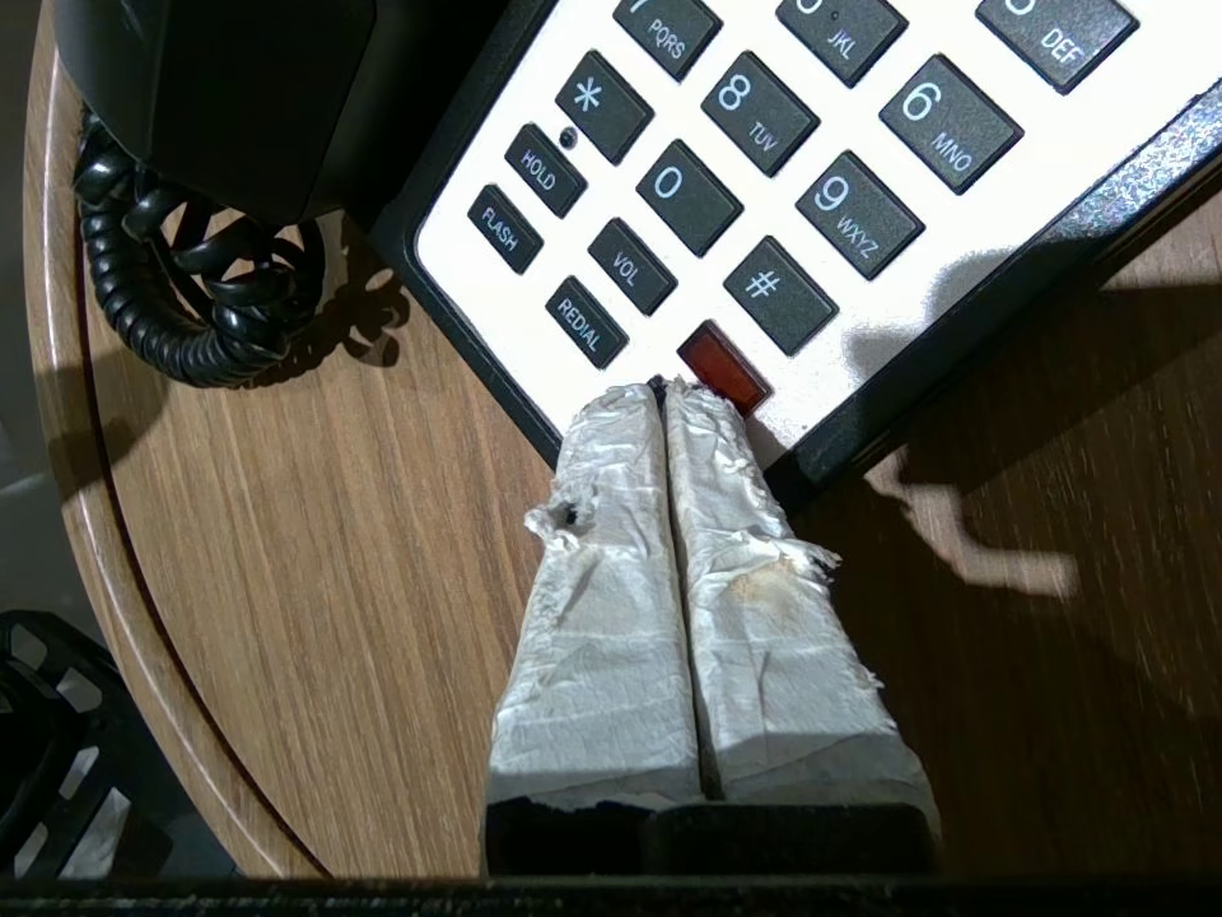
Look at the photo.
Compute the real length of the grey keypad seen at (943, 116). Approximately 1.5 cm
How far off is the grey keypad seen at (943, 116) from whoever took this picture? Approximately 10.0 cm
